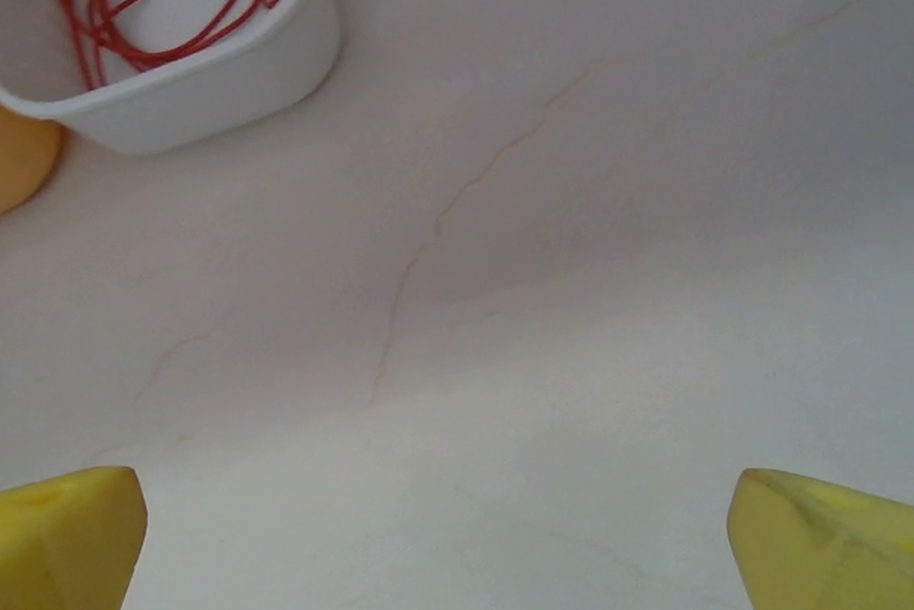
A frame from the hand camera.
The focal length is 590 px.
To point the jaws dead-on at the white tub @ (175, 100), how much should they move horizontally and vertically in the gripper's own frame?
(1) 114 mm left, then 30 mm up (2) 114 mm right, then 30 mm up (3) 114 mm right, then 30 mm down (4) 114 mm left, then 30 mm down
1

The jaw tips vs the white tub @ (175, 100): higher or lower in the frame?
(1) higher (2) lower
2

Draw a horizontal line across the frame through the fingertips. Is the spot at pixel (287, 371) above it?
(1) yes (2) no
1

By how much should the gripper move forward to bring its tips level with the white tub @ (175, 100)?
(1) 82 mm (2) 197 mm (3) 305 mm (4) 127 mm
2

